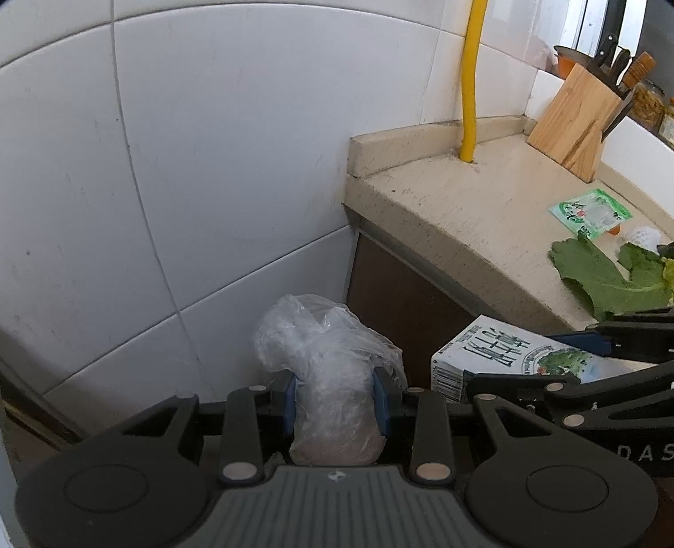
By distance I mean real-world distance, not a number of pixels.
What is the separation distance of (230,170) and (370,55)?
0.544ft

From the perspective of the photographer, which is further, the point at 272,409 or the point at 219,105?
the point at 219,105

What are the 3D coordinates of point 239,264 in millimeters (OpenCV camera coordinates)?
(-93, -10, 305)

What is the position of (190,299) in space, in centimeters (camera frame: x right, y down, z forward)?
(-13.4, 2.2, 28.2)

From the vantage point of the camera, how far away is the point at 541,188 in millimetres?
401

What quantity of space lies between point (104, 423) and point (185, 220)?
24.5 centimetres

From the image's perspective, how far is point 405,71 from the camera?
29.7cm

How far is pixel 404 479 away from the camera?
0.181 feet

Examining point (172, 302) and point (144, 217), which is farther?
point (172, 302)

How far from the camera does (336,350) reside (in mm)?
137

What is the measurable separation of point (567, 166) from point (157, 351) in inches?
28.51

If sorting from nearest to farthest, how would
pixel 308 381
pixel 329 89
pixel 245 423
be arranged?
pixel 245 423
pixel 308 381
pixel 329 89

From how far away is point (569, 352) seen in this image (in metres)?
0.139

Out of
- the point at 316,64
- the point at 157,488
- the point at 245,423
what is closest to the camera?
the point at 157,488

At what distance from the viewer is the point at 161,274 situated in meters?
0.242

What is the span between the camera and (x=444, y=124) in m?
0.393

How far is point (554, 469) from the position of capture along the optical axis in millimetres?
49

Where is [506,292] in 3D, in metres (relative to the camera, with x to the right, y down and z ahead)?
(0.143, 0.014, 0.252)

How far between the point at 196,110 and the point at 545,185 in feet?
1.534

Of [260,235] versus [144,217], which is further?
[260,235]

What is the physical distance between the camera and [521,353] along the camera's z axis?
0.483ft

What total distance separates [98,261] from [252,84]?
167 millimetres

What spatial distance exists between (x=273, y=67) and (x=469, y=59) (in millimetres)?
275
